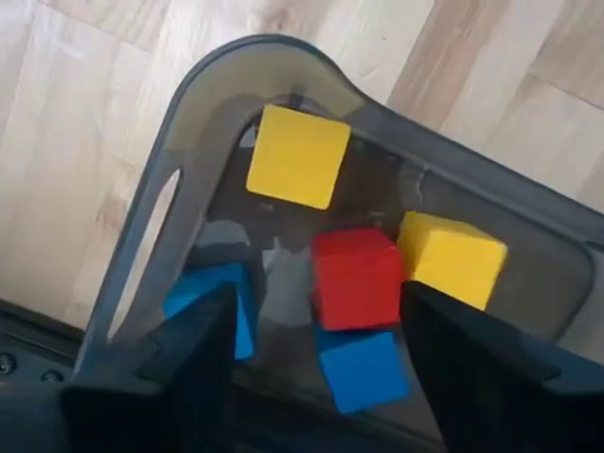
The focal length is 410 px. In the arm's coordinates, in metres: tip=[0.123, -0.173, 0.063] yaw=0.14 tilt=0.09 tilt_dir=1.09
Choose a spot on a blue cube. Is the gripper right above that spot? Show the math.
Blue cube: pixel (361, 369)
Going straight down, the gripper lands at: (292, 227)
Offset right in the image ~ 0.024 m
Offset up in the image ~ -0.047 m
Image right, in the arm's axes = (cos(yaw), sin(yaw)) = (cos(0.14), sin(0.14)) = (0.990, 0.140)
Image up, in the arm's axes = (-sin(yaw), cos(yaw)) = (-0.140, 0.990)
Move = offset right * image right + offset up * image up = 0.024 * (0.990, 0.140) + (-0.047) * (-0.140, 0.990) = (0.030, -0.043) m
Target = tip + move = (0.123, -0.173) + (0.030, -0.043) = (0.153, -0.216) m
Distance to move = sqrt(0.030**2 + (-0.043)**2) = 0.052 m
Lined up (within 0.02 m)? 0.052 >= 0.02, so no
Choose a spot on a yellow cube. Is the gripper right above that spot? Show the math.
Yellow cube: pixel (300, 154)
Going straight down, the gripper lands at: (292, 227)
Offset right in the image ~ 0.000 m
Offset up in the image ~ 0.035 m
Image right, in the arm's axes = (cos(yaw), sin(yaw)) = (cos(0.14), sin(0.14)) = (0.990, 0.140)
Image up, in the arm's axes = (-sin(yaw), cos(yaw)) = (-0.140, 0.990)
Move = offset right * image right + offset up * image up = 0.000 * (0.990, 0.140) + 0.035 * (-0.140, 0.990) = (-0.005, 0.035) m
Target = tip + move = (0.123, -0.173) + (-0.005, 0.035) = (0.118, -0.138) m
Distance to move = sqrt((-0.005)**2 + 0.035**2) = 0.035 m
Lined up (within 0.02 m)? 0.035 >= 0.02, so no
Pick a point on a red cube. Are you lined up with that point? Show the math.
Red cube: pixel (356, 277)
Going straight down, the gripper lands at: (292, 227)
Offset right in the image ~ 0.020 m
Offset up in the image ~ -0.008 m
Image right, in the arm's axes = (cos(yaw), sin(yaw)) = (cos(0.14), sin(0.14)) = (0.990, 0.140)
Image up, in the arm's axes = (-sin(yaw), cos(yaw)) = (-0.140, 0.990)
Move = offset right * image right + offset up * image up = 0.020 * (0.990, 0.140) + (-0.008) * (-0.140, 0.990) = (0.021, -0.005) m
Target = tip + move = (0.123, -0.173) + (0.021, -0.005) = (0.144, -0.178) m
Distance to move = sqrt(0.021**2 + (-0.005)**2) = 0.022 m
Lined up (within 0.02 m)? 0.022 >= 0.02, so no
